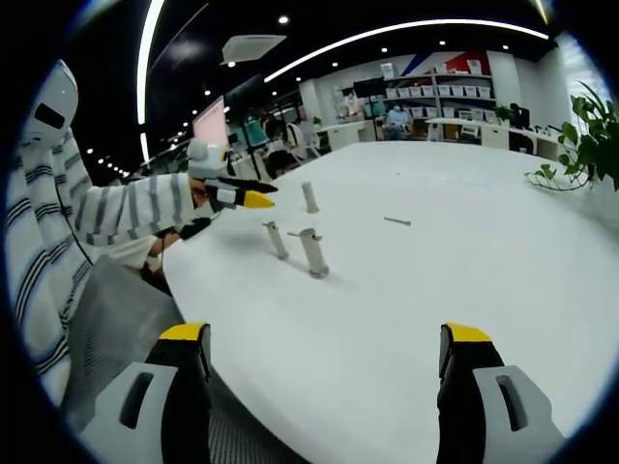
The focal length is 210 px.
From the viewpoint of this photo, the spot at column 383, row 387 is 5.1 inches away.
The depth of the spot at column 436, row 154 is 25.5 inches.
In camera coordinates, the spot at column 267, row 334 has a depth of 8.1 inches.
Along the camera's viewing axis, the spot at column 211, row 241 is 17.8 inches out.
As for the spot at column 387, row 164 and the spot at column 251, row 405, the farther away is the spot at column 387, row 164.
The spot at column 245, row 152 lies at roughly 86.5 inches from the camera.
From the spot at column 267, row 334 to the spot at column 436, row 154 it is 31.2 inches.
